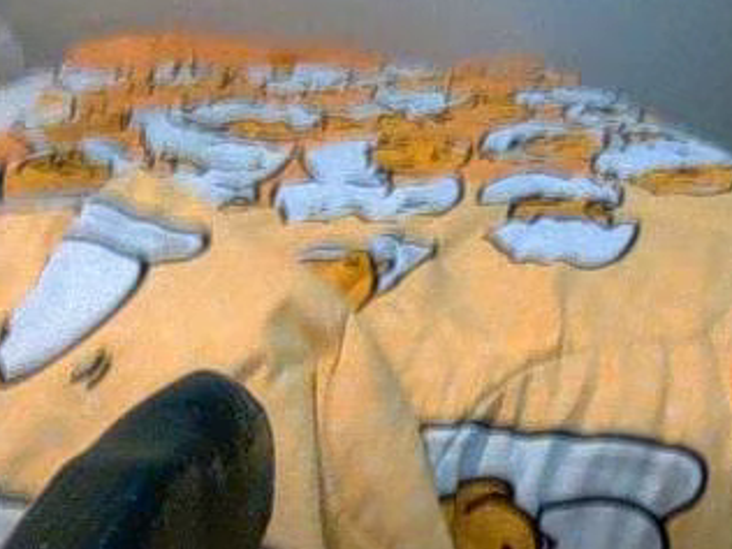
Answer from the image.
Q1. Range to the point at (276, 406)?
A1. around 19.6 inches

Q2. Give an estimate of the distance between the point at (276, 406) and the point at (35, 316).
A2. around 6.6 inches

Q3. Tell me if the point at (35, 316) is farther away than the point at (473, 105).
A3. nope

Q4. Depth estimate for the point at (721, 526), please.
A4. around 20.5 inches

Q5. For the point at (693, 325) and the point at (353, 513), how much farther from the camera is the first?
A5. around 4.8 inches

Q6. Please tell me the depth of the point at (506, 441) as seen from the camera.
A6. around 20.8 inches

